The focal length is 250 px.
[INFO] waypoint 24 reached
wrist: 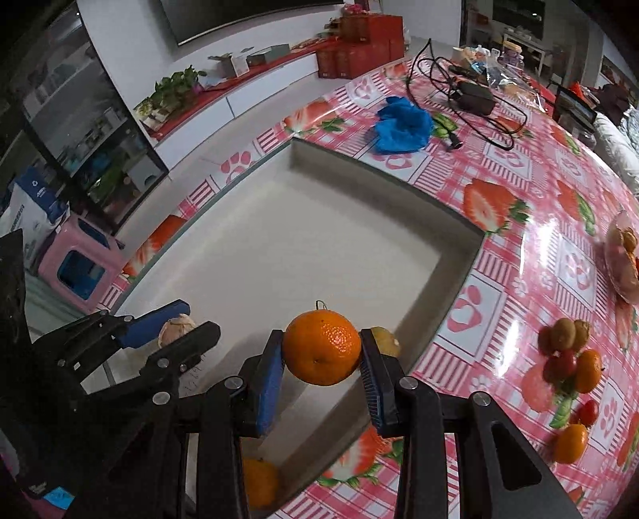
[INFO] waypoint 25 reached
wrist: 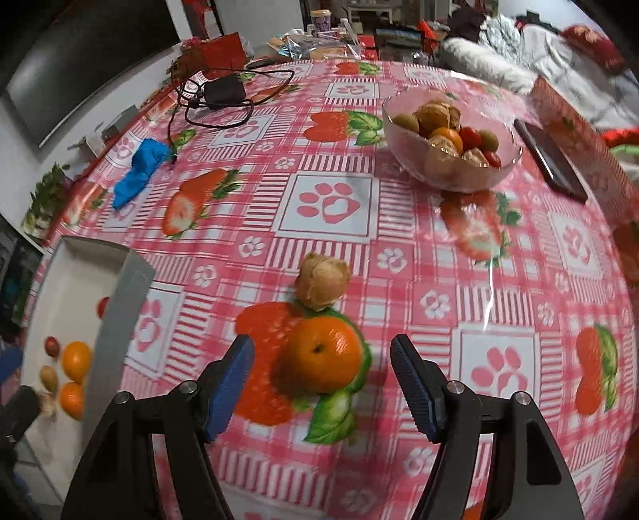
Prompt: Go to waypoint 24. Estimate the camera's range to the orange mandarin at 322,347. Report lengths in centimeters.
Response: Maybe 9.6 cm.

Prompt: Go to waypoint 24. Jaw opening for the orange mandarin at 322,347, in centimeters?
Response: 3.5 cm, roughly.

